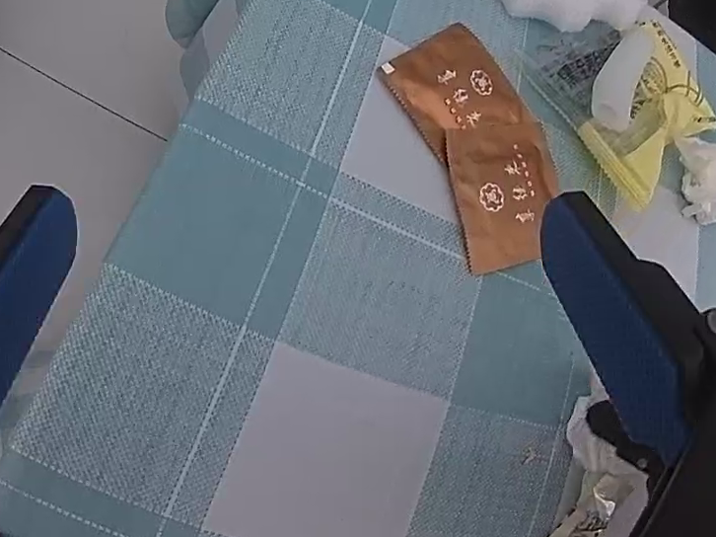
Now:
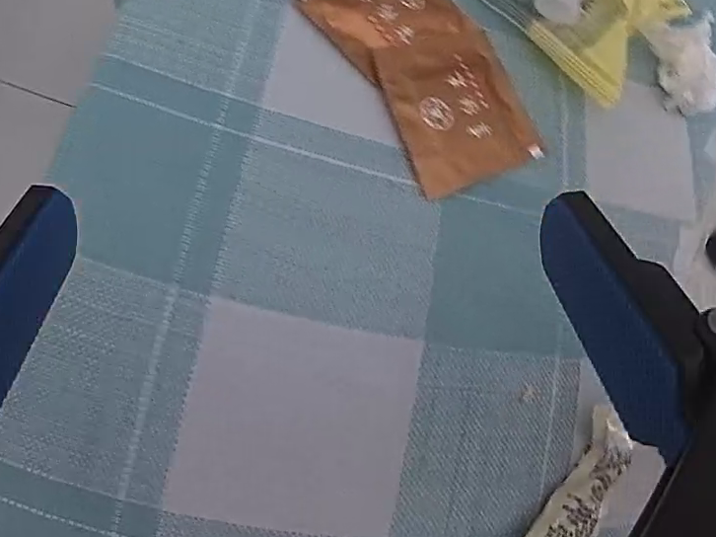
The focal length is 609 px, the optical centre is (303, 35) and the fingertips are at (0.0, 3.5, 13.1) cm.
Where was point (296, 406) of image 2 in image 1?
[334, 447]
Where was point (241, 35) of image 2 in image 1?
[327, 98]
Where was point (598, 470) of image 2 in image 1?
[578, 531]
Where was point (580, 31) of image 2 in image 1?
[625, 136]
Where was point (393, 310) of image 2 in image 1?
[429, 370]
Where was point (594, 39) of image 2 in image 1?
[635, 146]
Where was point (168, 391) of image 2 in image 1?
[225, 423]
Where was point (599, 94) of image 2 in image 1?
[630, 196]
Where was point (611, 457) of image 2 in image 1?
[591, 521]
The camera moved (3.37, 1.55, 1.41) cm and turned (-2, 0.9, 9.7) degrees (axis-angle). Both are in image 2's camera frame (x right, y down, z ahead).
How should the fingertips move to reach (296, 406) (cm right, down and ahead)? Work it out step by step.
Same point in image 1: (334, 447)
Lens distortion: too large to triangulate
Estimated depth ~ 16.6 cm
Right of the camera ~ -0.2 cm
Down from the camera ~ 11.7 cm
From the fingertips = (right, down, depth) - fingertips = (-0.2, 11.7, 16.6) - (0.0, 3.5, 13.1) = (-0.2, 8.2, 3.5) cm
If I closed now, would that point be between the fingertips? no
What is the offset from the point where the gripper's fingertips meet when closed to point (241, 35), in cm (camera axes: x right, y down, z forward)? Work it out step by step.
Same point in image 1: (327, 98)
Lens distortion: small
Without the rotation = (327, 98) rotated by (2, -0.9, -9.7) degrees = (326, 73)
Disparity in x = 326 - 241 = 85 px
Pixels from centre = 326 - 303 = 23 px
Depth = (focal length * move right - pixels from centre * move ahead) / disparity = (609 * 3.37 - 23 * 1.41) / 85 = (2052.33 - 32.43) / 85 = 2019.9 / 85 = 23.8 cm
Right of the camera = (x - centre x) * depth / focal length = (241 - 303) * 23.8 / 609 = -2.4 cm
Down from the camera = (y - centre y) * depth / focal length = (35 - 35) * 23.8 / 609 = 0.0 cm
From the fingertips = (right, down, depth) - fingertips = (-2.4, 0.0, 23.8) - (0.0, 3.5, 13.1) = (-2.4, -3.5, 10.7) cm
If I closed now, would that point be between the fingertips? no
